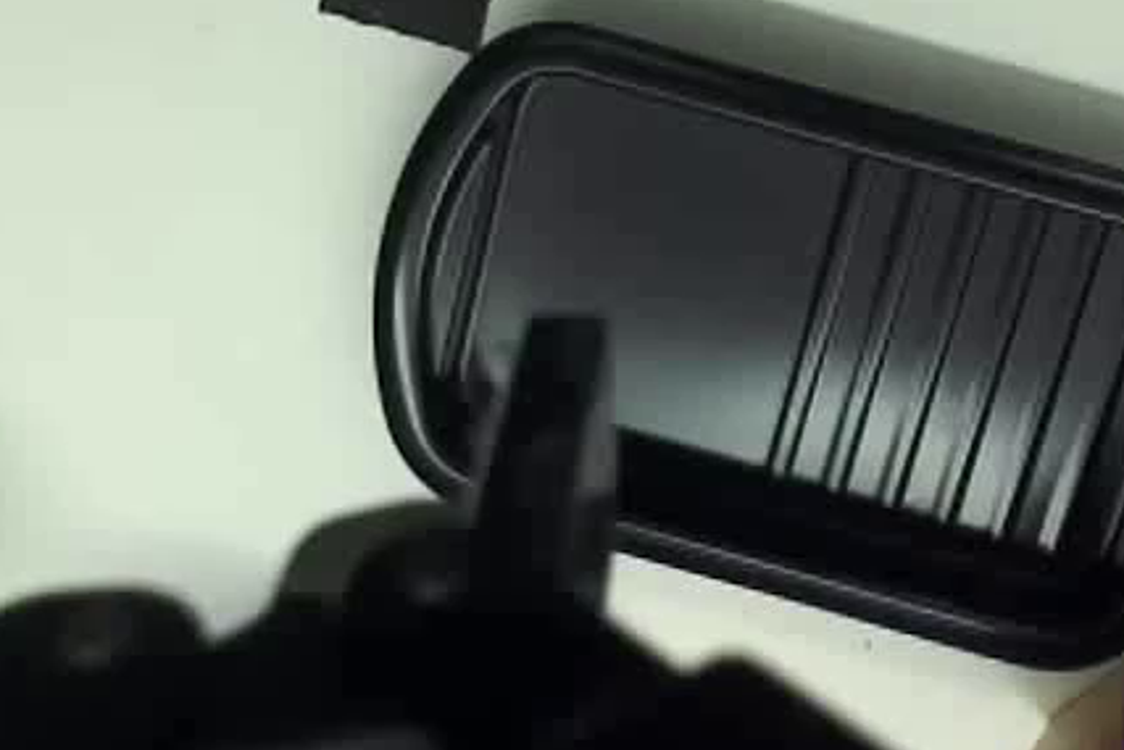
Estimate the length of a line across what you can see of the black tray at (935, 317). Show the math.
Real size ≈ 15.2 cm
Edge pixels: (750, 583), (885, 110)
Size in pixels = √((885 − 750)² + (583 − 110)²) = 492 px
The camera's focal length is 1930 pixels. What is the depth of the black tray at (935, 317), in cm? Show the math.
Distance from the camera = focal length × real size ÷ size in pixels = 1930 × 15.2 ÷ 492 = 59.6 cm
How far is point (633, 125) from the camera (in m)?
0.577
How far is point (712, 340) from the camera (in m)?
0.592
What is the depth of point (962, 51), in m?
0.563
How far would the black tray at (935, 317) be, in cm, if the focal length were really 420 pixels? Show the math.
Distance from the camera = focal length × real size ÷ size in pixels = 420 × 15.2 ÷ 492 = 13.0 cm
